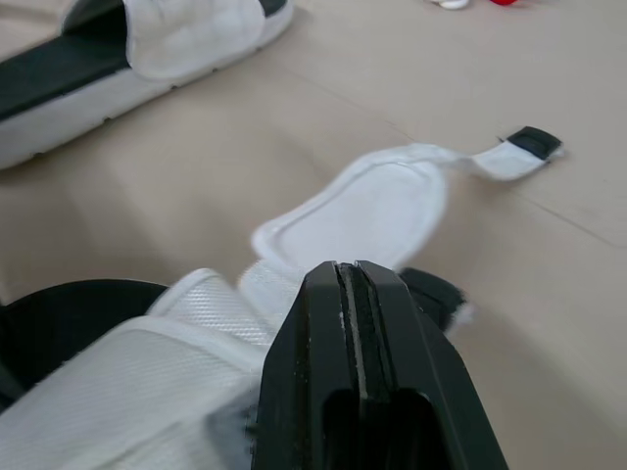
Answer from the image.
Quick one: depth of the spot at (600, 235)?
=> 18.5cm
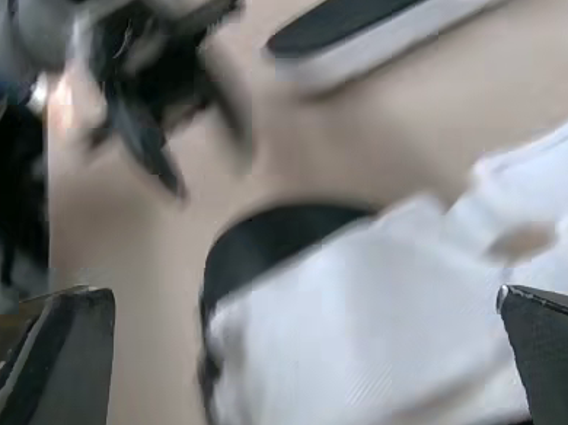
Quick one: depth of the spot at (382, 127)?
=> 32.6cm
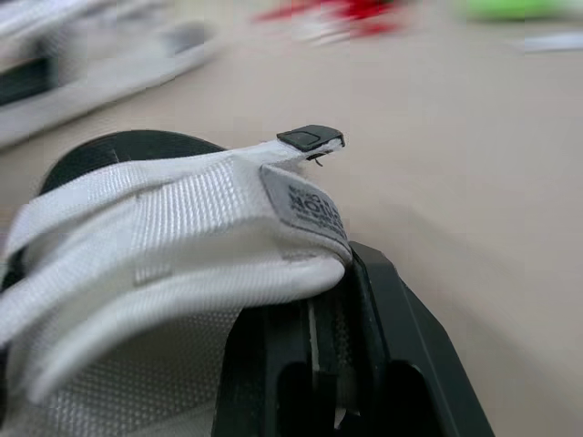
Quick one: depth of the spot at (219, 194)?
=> 6.1cm
